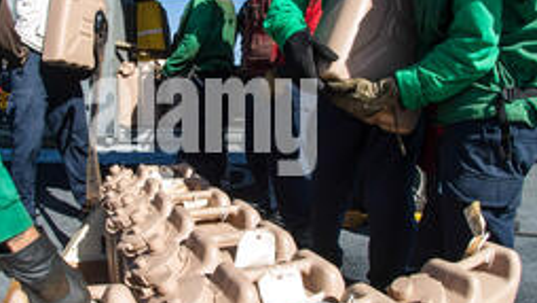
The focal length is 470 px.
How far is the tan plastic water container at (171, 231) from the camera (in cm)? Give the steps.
Edges: (105, 226), (231, 226)
Real size ≈ 37.2 cm
Size in pixels = 231 − 105 = 126 px
Depth = focal length × real size / size in pixels = 470 × 37.2 / 126 = 138.8 cm
